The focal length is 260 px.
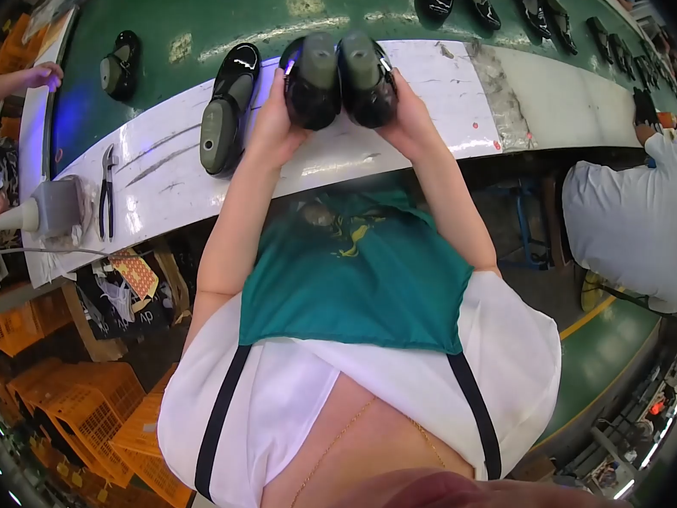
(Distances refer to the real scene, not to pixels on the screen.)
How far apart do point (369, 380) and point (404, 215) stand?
1.081 feet

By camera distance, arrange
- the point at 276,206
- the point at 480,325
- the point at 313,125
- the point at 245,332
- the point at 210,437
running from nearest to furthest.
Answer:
the point at 210,437
the point at 480,325
the point at 245,332
the point at 313,125
the point at 276,206

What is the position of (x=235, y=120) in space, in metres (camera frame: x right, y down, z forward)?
(-0.144, -0.188, 0.316)

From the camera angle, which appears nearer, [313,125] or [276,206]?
[313,125]

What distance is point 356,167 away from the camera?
0.40 meters

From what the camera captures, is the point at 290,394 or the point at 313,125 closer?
the point at 290,394

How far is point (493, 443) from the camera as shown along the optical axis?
0.13 meters

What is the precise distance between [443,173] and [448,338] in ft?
0.66

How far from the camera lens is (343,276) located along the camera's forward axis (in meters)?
0.30

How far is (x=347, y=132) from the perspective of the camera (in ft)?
1.33

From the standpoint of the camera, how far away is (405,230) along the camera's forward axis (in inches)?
15.31

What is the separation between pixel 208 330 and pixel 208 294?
0.255ft

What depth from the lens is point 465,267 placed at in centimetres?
29.1

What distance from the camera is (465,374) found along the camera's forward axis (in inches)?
7.08

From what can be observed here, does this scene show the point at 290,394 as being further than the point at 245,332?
No

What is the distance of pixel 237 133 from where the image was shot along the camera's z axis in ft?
1.06

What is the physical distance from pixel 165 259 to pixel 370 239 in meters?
0.60

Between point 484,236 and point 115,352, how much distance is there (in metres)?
1.13

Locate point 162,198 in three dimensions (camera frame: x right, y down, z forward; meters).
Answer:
(-0.310, -0.097, 0.381)

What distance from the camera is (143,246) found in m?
0.52

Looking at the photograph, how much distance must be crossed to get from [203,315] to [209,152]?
0.701 ft

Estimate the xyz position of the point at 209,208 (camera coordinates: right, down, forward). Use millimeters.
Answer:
(-212, -74, 392)

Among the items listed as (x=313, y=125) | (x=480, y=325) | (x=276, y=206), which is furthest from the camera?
(x=276, y=206)
